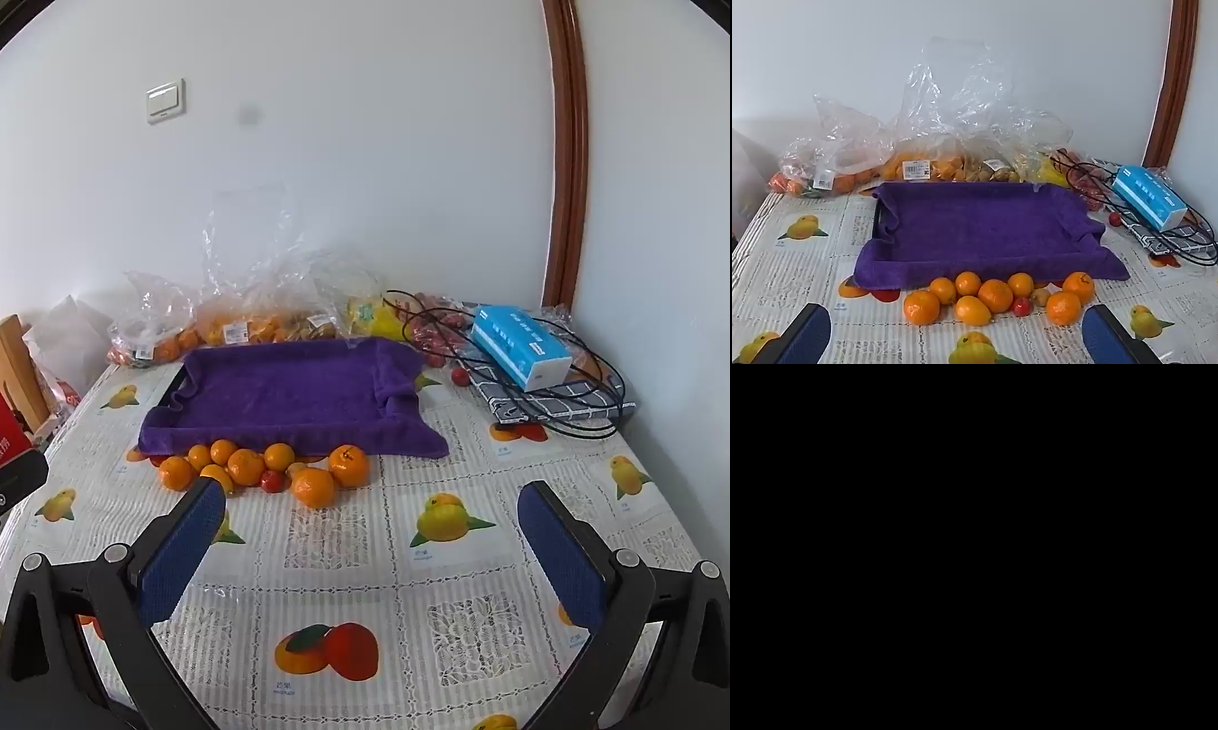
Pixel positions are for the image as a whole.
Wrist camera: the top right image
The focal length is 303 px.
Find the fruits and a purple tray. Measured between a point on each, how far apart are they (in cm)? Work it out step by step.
Fruits: pixel (997, 297), depth ≈ 34.0 cm
Purple tray: pixel (987, 223), depth ≈ 49.7 cm
Gap in the image plane ≈ 8.4 cm
Depth gap = 49.7 - 34.0 = 15.7 cm
Straight-line distance = √(gap in the image plane² + depth gap²) = √(8.4² + 15.7²) = 17.8 cm
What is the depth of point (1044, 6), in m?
0.514
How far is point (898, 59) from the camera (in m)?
0.557
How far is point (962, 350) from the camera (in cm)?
30.7
